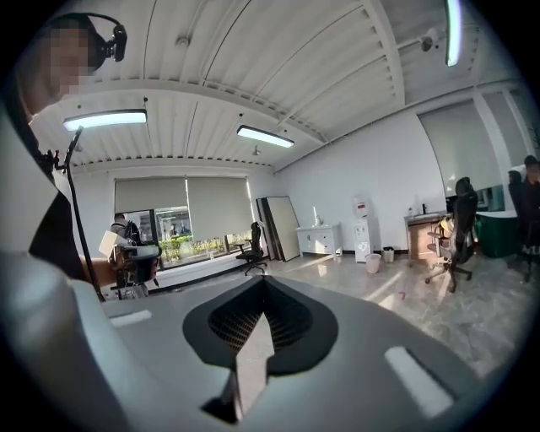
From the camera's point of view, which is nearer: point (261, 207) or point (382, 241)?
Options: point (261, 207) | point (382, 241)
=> point (382, 241)
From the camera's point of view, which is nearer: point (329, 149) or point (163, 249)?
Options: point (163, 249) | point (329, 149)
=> point (163, 249)
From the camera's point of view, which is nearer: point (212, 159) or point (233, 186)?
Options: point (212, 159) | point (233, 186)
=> point (212, 159)
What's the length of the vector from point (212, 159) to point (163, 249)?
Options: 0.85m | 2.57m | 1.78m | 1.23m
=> 2.57m
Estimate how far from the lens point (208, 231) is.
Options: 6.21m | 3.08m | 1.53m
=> 3.08m
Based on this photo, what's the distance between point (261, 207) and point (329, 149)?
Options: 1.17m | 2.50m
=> 2.50m
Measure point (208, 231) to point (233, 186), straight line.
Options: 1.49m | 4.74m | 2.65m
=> 1.49m
